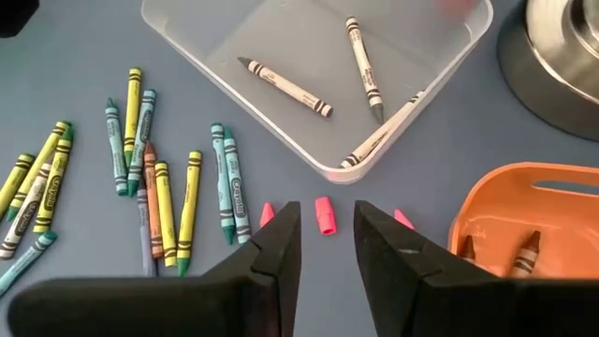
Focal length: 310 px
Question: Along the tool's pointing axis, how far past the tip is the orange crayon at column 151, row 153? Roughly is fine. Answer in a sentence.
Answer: The forward offset of the orange crayon at column 151, row 153 from the gripper's fingertips along the gripper's pointing direction is 13cm.

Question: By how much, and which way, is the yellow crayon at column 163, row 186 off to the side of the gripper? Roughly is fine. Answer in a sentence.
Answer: Taken left-right from the claw, the yellow crayon at column 163, row 186 is located 11cm to the left.

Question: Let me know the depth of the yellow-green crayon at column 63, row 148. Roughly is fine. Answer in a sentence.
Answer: Relative to the camera, the yellow-green crayon at column 63, row 148 sits at a depth of 26cm.

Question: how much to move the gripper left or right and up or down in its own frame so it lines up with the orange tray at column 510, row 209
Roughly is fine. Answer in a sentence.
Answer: The in-plane displacement from the gripper axis to the orange tray at column 510, row 209 amounts to 11cm to the right and 3cm down.

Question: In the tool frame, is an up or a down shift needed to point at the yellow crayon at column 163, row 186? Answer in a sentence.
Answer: To aim directly at the yellow crayon at column 163, row 186, the end effector must shift, in its own frame, down.

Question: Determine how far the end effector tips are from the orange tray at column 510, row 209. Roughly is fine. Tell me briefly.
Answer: Straight-line range from the fingertips to the orange tray: 13cm.

